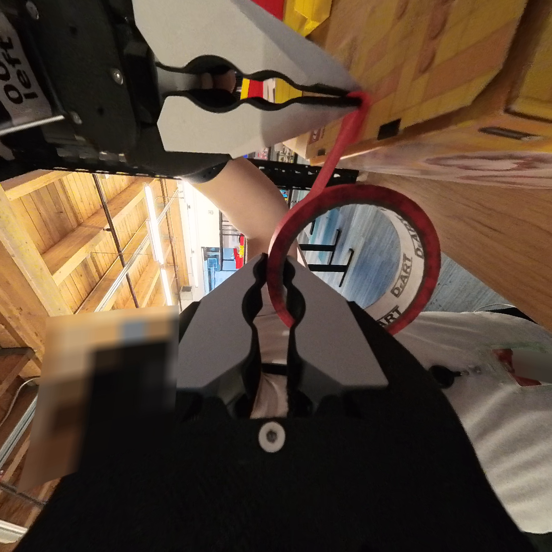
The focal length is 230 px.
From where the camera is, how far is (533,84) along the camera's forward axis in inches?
1.95

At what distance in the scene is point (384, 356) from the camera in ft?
0.236

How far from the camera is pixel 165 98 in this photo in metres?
0.115

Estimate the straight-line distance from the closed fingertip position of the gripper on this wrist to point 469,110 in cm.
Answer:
11.1

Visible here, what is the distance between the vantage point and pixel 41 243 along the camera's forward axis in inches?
98.26

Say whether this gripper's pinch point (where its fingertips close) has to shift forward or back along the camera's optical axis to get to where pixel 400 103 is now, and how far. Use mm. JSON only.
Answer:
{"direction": "back", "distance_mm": 71}

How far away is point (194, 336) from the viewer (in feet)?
0.260

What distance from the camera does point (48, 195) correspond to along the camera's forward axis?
8.440 ft

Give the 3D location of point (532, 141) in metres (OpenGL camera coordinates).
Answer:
(0.075, 0.039, -0.068)

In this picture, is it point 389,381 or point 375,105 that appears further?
point 375,105

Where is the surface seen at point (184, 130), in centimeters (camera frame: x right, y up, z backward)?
(-4.8, 7.7, -12.2)

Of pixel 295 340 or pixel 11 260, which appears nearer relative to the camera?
pixel 295 340

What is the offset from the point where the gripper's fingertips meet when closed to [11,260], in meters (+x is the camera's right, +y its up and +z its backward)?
(-1.805, 0.090, -1.429)

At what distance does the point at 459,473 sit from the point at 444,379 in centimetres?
36.1

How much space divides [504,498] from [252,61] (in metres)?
0.537

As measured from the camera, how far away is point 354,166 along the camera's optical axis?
0.178m

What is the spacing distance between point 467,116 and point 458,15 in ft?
0.095

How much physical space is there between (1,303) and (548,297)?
9.200 ft

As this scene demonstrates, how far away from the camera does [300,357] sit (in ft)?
0.235

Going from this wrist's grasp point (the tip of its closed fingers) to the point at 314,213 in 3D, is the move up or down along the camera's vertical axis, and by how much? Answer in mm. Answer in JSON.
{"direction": "up", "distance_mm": 18}

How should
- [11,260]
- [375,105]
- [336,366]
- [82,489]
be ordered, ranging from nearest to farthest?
[82,489]
[336,366]
[375,105]
[11,260]

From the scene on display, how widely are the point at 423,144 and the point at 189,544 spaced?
0.401ft

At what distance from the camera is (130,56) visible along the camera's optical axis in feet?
0.369

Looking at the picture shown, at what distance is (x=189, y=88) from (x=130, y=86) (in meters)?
0.030

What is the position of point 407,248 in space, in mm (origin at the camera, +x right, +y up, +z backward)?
(77, 16, -135)

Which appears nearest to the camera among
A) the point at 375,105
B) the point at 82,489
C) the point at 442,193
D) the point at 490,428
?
the point at 82,489

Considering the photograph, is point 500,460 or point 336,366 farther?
point 500,460
